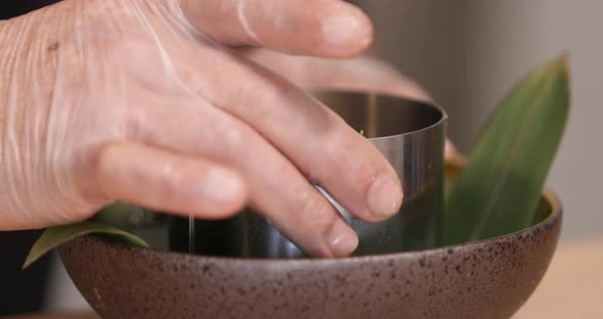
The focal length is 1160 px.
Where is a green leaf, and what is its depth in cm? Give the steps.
Pixel: (511, 158)
Edge pixels: (460, 242), (566, 58)
Size in pixels = √((566 - 460)² + (242 - 58)²) = 212 px
Actual size ≈ 7.4 cm
Depth = focal length · actual size / size in pixels = 1160 · 7.4 / 212 = 40.5 cm
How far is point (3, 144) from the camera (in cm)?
33.9
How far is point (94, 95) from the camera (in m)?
0.326
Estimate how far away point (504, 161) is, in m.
0.403
